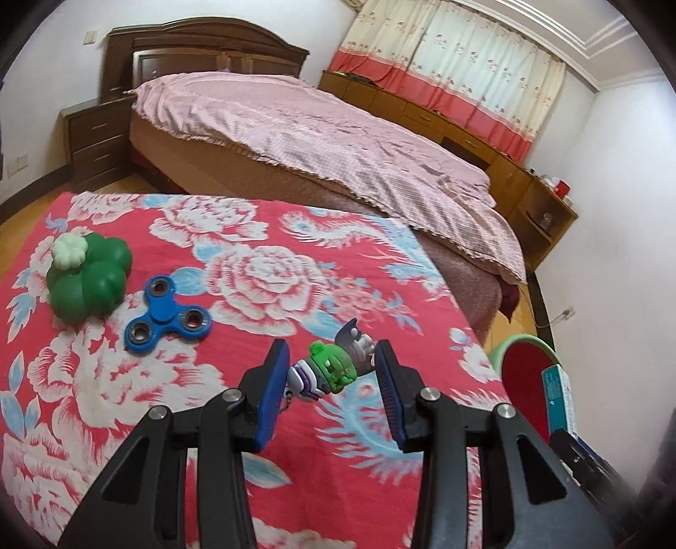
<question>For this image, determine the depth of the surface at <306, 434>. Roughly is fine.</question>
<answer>6 in</answer>
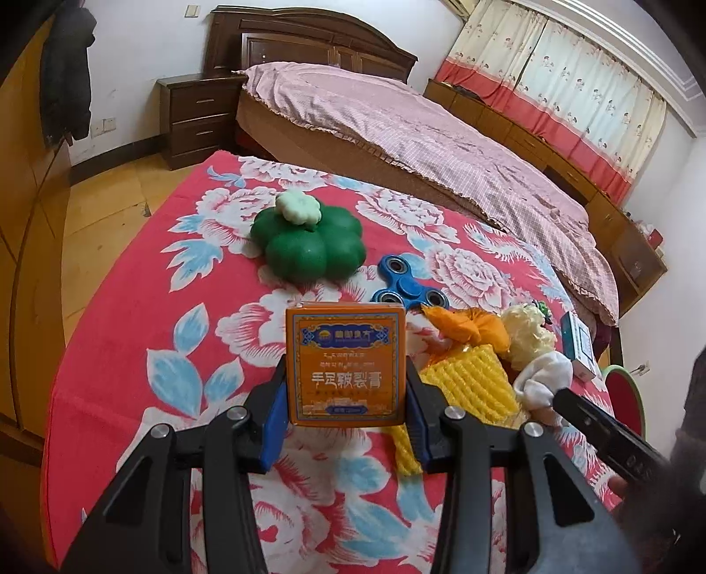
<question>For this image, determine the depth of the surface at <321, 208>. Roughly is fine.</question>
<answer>9 in</answer>
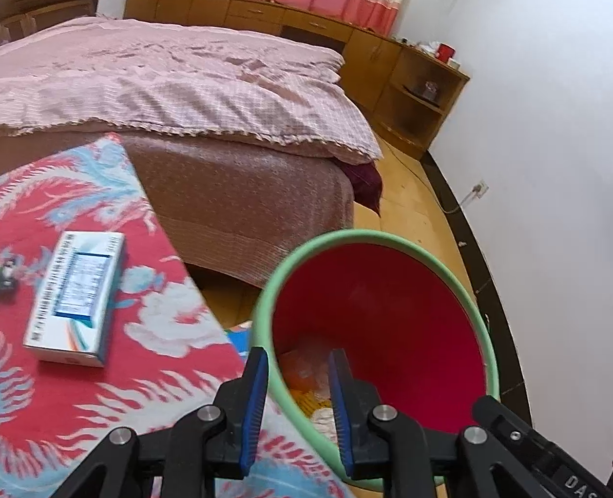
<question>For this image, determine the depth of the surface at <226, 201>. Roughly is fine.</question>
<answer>22 in</answer>
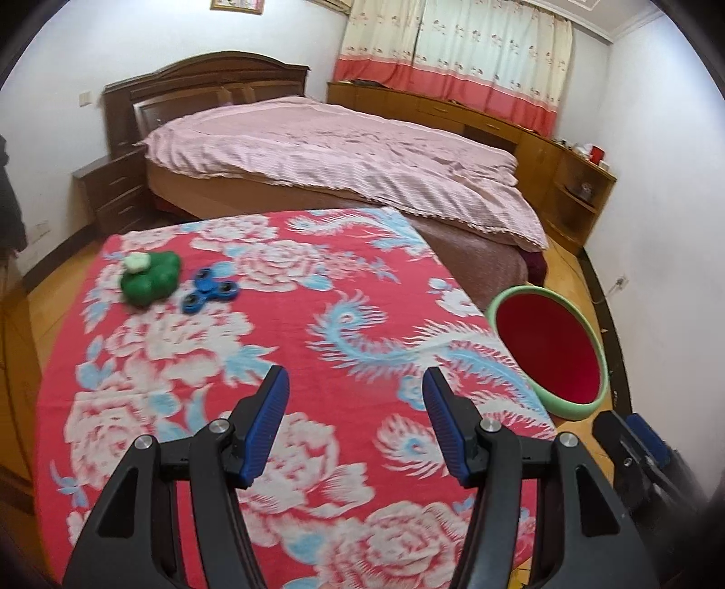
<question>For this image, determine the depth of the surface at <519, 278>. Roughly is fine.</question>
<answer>28 in</answer>
